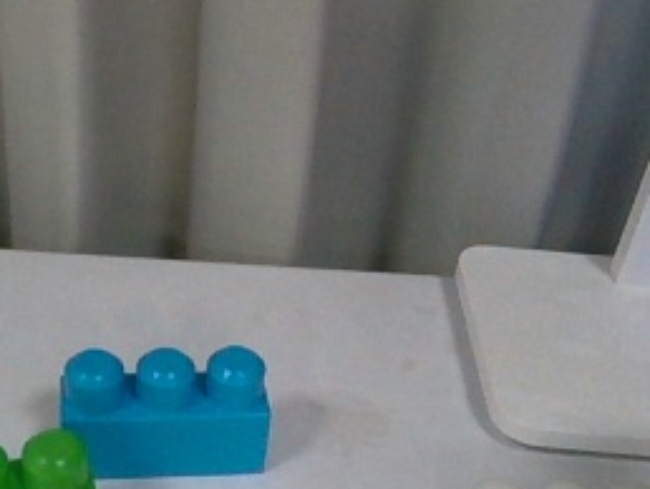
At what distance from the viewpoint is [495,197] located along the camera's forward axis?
2.246 feet

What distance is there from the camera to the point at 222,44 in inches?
24.57

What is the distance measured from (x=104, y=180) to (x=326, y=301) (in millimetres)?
178

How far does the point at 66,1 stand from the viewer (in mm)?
591

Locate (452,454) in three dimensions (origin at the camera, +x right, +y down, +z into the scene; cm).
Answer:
(6.4, 10.8, 52.7)

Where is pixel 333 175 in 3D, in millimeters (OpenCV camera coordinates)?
(5, -47, 700)

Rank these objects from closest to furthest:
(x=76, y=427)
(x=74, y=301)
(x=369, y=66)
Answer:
(x=76, y=427), (x=74, y=301), (x=369, y=66)

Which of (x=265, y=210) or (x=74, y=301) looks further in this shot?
(x=265, y=210)

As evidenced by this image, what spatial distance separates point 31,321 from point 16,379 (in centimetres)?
5.2

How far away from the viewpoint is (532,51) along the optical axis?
631mm

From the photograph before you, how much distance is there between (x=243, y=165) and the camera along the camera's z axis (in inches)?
26.25

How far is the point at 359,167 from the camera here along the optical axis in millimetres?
711

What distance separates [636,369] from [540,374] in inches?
2.28

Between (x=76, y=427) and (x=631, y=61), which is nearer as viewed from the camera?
(x=76, y=427)

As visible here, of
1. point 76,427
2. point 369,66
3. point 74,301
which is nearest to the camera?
point 76,427

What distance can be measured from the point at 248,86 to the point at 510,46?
16.2 cm

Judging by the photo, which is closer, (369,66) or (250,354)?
(250,354)

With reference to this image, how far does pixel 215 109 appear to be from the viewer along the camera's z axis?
649 millimetres

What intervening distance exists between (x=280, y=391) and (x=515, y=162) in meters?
0.230

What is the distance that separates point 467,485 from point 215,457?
12.7 cm

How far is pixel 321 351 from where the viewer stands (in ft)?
1.936

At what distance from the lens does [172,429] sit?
0.462 m

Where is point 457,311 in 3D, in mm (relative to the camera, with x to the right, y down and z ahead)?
(82, 42, 649)
